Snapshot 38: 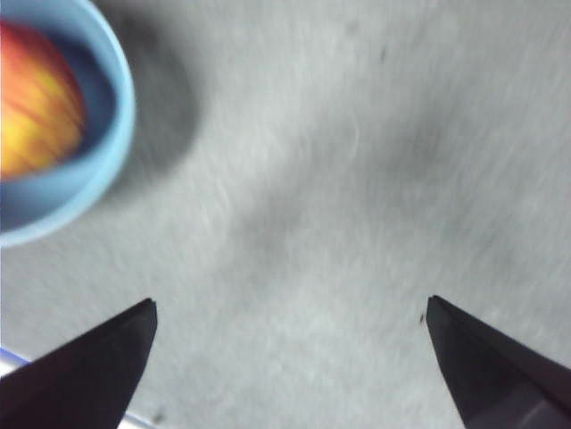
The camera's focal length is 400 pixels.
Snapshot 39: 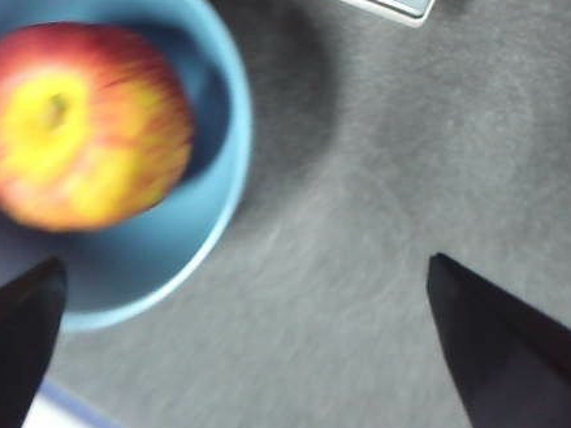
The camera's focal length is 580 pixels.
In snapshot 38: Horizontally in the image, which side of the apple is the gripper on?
right
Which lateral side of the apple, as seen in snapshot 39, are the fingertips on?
right
